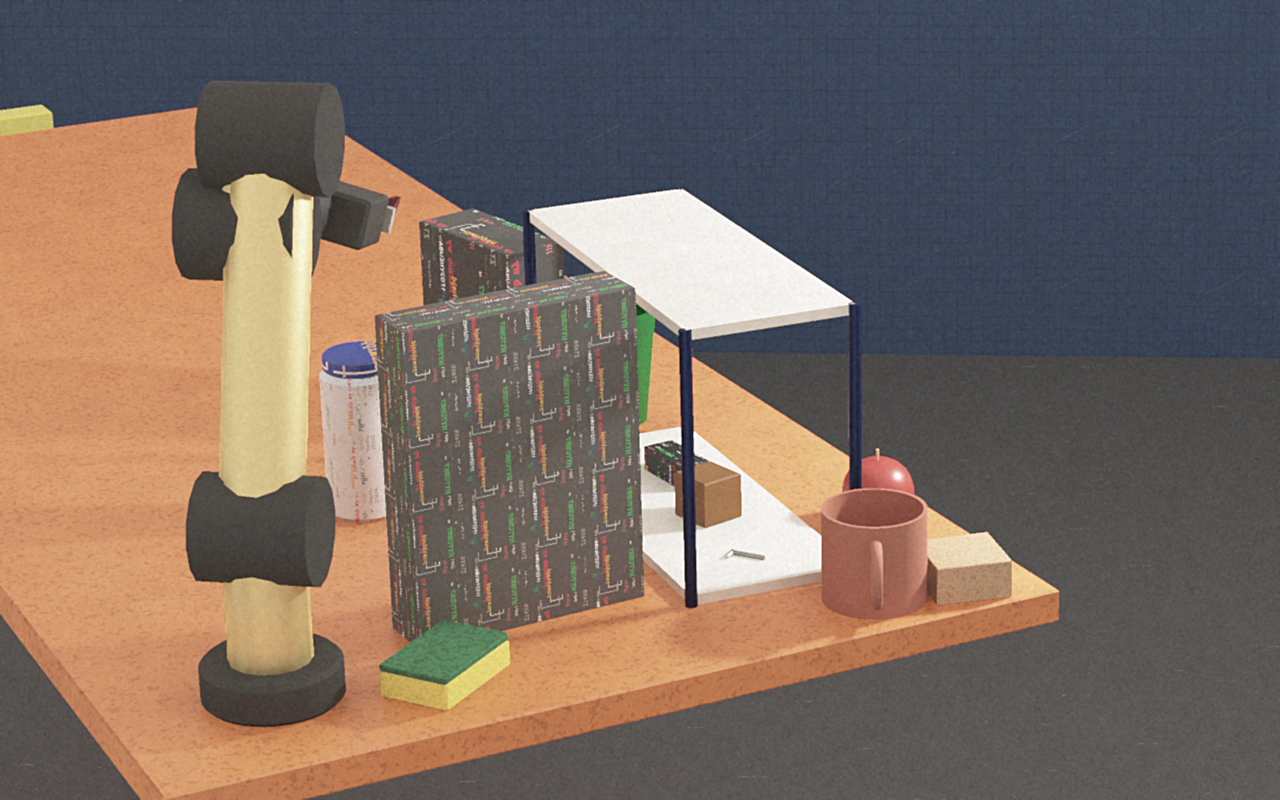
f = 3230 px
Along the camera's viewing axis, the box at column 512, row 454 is 2.63 metres out.
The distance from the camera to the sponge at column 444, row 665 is 2.55 metres.
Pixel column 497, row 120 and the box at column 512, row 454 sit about 3.42 metres from each other.
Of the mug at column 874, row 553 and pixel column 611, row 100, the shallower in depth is the mug at column 874, row 553.
